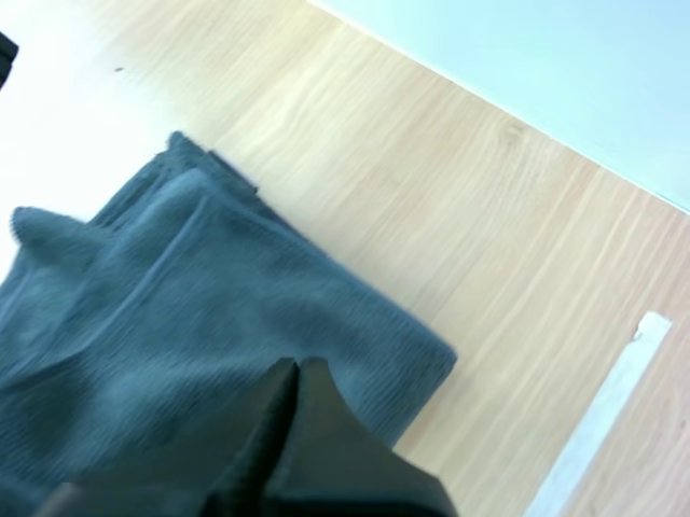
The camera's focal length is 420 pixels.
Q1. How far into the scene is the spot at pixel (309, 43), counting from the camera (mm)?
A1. 266 mm

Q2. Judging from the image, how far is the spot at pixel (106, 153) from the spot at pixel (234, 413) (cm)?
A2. 23.3 cm

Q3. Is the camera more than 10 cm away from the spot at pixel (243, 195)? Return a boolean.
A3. true

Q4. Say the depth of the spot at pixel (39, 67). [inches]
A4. 10.8 in

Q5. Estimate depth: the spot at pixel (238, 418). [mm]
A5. 76 mm

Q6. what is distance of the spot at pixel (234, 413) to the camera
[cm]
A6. 8.0 cm

